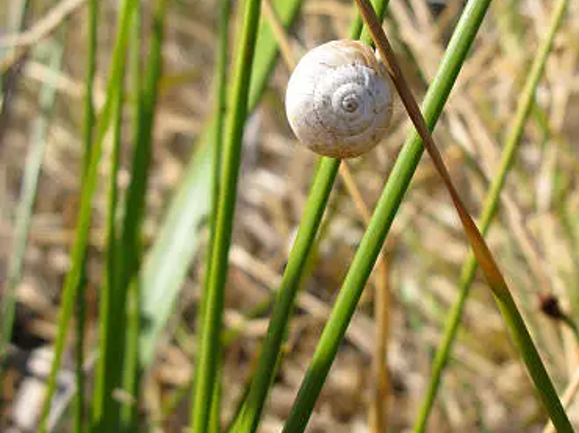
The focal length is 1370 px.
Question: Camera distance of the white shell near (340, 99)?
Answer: 13.9 cm

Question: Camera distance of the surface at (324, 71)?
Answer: 14.1 cm

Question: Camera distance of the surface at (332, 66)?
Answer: 14.1 cm

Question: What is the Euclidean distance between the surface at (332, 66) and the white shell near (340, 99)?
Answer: 0.4 cm

